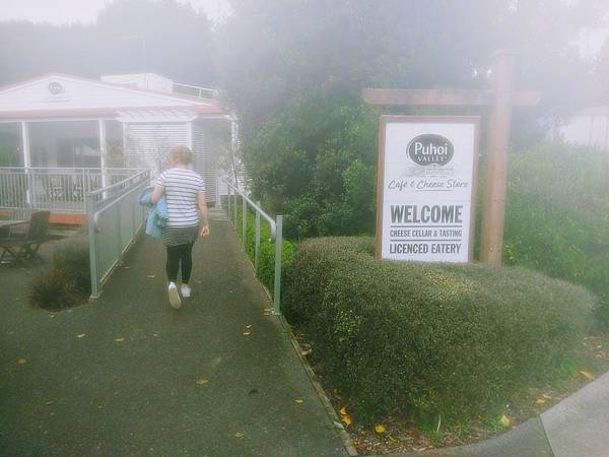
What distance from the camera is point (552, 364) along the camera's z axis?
3.89 metres

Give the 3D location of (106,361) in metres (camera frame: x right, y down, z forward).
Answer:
(-1.49, 1.00, 4.23)

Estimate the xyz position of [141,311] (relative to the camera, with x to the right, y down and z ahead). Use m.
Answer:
(-1.57, 0.80, 5.41)

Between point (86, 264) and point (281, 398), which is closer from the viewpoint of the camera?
point (281, 398)

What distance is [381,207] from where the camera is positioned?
15.0ft

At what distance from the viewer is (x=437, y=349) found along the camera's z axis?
10.8 ft

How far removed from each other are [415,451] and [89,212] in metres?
4.05

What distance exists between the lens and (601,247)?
5.27m

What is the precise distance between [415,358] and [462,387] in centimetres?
31

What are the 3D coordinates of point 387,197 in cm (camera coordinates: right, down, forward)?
(67, -25, 457)

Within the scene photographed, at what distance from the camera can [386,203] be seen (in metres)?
4.58

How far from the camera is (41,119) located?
1870 cm

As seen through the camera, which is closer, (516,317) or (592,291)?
(516,317)

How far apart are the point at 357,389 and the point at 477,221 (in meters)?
3.06

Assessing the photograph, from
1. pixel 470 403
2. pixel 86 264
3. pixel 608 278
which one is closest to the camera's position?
pixel 470 403

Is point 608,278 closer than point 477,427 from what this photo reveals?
No

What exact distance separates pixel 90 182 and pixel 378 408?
10.4 m

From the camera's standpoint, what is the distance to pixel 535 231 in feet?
17.3

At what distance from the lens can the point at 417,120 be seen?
451 centimetres

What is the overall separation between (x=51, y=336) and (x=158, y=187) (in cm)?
165

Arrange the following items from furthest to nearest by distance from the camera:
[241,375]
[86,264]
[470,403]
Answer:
[86,264]
[241,375]
[470,403]

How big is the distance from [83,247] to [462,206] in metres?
4.25

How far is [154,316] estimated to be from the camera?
5.27 meters
